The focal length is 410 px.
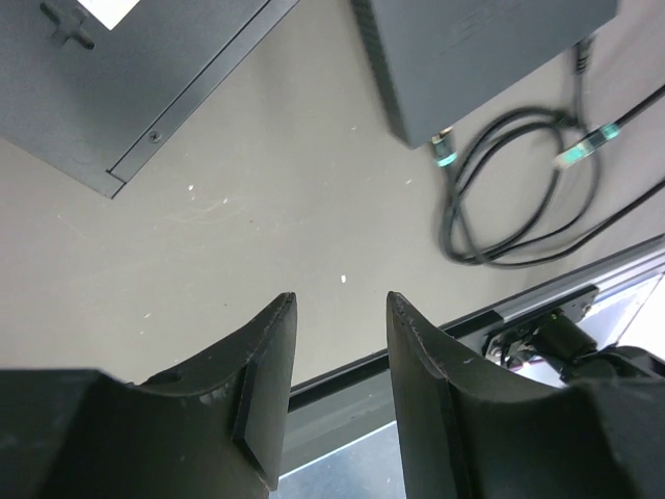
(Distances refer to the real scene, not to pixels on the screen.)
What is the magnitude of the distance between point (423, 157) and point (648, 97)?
24.1 cm

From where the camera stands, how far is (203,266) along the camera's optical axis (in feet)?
0.83

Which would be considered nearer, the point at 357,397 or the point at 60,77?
the point at 60,77

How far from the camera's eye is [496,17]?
214 mm

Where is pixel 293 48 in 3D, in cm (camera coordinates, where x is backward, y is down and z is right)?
(-20.1, -10.1, -2.2)

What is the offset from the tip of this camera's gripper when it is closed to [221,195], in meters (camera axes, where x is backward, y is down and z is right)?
(-0.082, -0.050, -0.067)

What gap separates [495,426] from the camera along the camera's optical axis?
0.157 feet

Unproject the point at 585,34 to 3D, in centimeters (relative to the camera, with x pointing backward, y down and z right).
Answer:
(-25.0, -13.4, 15.4)

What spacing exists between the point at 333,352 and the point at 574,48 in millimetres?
310

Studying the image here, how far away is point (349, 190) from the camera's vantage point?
27.2 cm

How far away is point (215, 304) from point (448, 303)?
24.5 centimetres

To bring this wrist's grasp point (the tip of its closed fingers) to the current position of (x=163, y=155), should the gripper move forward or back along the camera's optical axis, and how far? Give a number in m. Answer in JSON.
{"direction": "forward", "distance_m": 0.054}

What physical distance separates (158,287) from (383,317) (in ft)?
0.68

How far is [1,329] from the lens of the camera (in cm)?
21.8

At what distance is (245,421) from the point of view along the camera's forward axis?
0.07m

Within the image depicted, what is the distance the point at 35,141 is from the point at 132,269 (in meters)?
0.10

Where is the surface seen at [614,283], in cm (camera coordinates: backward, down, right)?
(-60.2, 4.9, 41.5)

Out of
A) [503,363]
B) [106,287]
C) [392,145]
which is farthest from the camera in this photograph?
[503,363]

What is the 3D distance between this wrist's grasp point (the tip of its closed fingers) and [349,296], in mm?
192

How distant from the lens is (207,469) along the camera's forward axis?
62 millimetres

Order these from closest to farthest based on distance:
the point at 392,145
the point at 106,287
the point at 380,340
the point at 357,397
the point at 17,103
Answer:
the point at 17,103, the point at 106,287, the point at 392,145, the point at 380,340, the point at 357,397

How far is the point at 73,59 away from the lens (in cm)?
14.5

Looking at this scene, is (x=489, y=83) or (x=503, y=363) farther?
(x=503, y=363)

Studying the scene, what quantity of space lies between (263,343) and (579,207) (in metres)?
0.43

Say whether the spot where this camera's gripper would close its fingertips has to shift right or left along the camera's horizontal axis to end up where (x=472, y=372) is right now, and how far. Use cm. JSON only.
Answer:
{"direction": "right", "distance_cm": 2.5}

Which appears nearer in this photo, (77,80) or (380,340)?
(77,80)

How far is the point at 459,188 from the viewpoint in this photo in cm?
32.1
